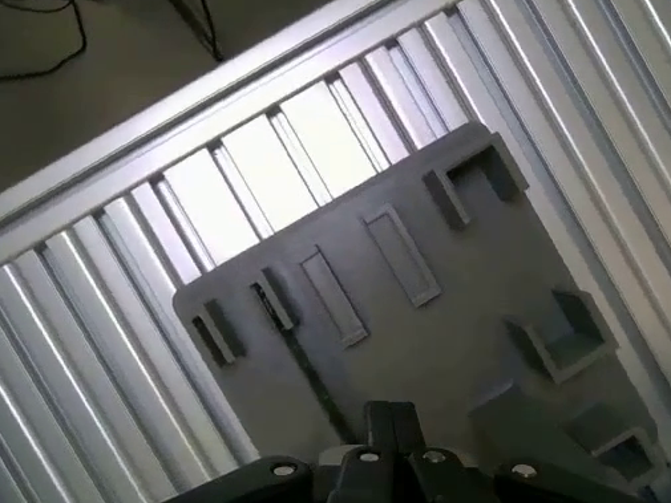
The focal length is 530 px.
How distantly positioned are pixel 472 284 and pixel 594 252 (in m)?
0.078

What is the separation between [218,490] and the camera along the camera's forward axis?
0.092 meters

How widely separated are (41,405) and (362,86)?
26.7 cm

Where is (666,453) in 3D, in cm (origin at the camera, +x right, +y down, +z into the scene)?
(19.8, 12.1, 30.3)

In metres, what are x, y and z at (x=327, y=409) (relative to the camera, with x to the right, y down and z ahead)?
(-0.004, 0.090, 0.297)

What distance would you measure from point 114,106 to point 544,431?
3.806ft

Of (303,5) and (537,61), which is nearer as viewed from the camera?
(537,61)

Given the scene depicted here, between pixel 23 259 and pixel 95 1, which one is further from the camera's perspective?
pixel 95 1

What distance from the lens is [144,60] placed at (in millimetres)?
1153

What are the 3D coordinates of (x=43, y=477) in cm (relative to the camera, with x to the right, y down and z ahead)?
(-17.4, 13.5, 31.1)

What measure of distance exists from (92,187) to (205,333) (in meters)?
0.114

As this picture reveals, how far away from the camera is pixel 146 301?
31.3cm

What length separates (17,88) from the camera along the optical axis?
116.9 cm

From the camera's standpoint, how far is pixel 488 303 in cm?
29.5

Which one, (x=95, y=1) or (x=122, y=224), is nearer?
(x=122, y=224)

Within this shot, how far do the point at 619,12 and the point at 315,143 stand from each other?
7.73 inches

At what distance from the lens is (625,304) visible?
0.302 metres

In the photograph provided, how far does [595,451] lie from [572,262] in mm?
105

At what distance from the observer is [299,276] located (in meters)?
0.291

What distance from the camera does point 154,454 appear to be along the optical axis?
309mm

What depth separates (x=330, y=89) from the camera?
310 mm
